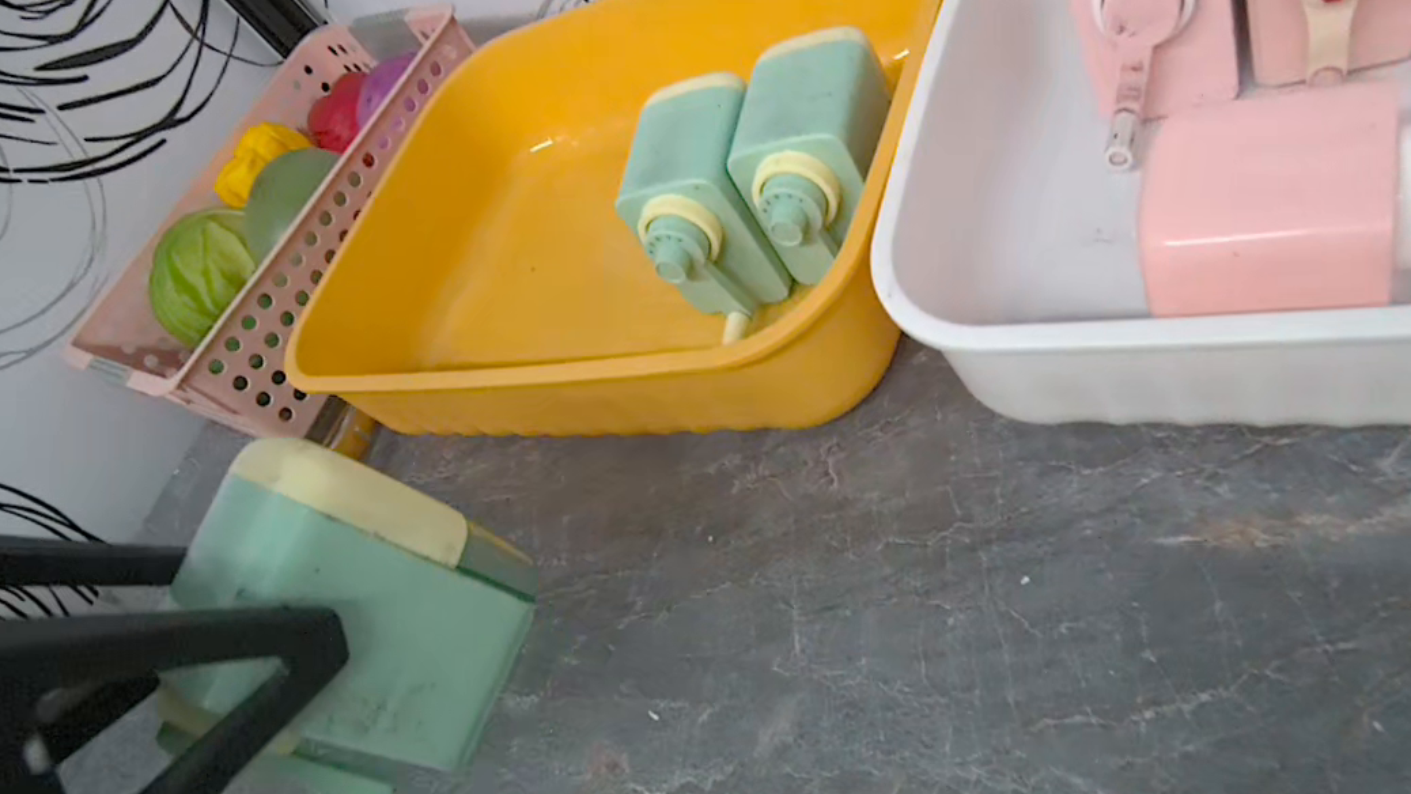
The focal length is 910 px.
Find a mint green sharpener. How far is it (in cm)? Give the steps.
Location: (810, 121)
Endpoints: (771, 243), (841, 27)
Size in pixels = sqrt((841 - 771)**2 + (243 - 27)**2) = 227 px
True size ~ 8.6 cm
Depth = focal length * true size / size in pixels = 910 * 8.6 / 227 = 34.5 cm
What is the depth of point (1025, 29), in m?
0.39
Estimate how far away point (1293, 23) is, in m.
0.32
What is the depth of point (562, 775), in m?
0.36
